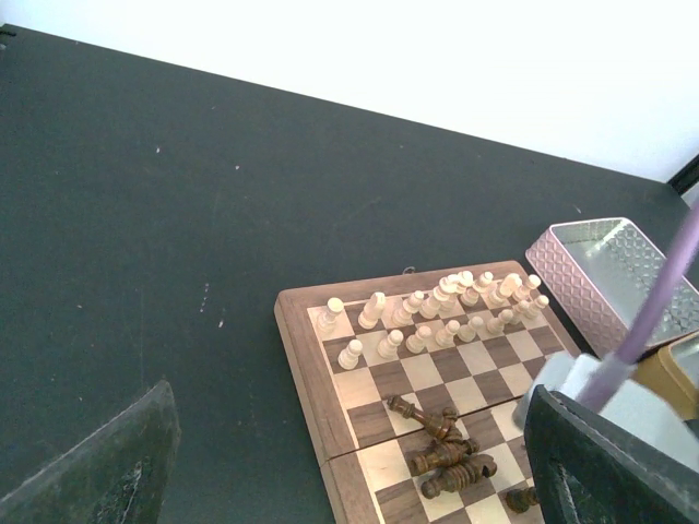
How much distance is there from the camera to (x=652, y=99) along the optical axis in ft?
2.39

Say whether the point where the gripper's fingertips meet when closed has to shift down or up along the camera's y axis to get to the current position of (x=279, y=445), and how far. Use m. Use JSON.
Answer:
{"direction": "down", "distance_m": 0.100}

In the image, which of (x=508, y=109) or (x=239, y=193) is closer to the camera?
(x=239, y=193)

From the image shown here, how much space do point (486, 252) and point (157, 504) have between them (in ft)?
1.61

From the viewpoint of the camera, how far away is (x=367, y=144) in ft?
1.96

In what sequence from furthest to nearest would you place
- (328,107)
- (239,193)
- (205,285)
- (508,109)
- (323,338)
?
1. (508,109)
2. (328,107)
3. (239,193)
4. (205,285)
5. (323,338)

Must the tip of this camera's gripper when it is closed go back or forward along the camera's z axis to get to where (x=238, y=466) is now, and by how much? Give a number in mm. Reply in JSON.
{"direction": "forward", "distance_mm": 201}

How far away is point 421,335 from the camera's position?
1.169 ft

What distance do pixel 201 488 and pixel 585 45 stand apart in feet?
2.48

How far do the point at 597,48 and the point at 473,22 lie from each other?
0.21m

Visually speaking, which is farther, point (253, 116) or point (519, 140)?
point (519, 140)

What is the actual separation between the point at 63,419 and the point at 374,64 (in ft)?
1.92

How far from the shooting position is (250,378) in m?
0.34

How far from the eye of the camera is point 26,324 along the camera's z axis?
313 millimetres

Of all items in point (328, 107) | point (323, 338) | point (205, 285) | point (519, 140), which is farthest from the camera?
point (519, 140)

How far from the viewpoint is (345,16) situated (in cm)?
58.4

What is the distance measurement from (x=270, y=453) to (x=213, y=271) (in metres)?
0.17

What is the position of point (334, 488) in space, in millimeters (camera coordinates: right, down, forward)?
(-11, 151, 288)

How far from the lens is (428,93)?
2.244 ft

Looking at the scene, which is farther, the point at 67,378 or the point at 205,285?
the point at 205,285

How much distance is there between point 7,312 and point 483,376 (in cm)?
38.2

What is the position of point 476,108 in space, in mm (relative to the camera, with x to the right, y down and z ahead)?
(210, -261, 713)

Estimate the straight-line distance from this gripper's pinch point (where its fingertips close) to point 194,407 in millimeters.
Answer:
255

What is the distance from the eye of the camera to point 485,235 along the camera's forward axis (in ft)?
1.80

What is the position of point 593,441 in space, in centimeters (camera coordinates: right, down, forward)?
(3.9, 2.9, 6.9)

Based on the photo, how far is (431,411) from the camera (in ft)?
1.12

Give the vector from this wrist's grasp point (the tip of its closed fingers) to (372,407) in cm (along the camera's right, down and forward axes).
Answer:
(1.6, 7.6, 23.2)
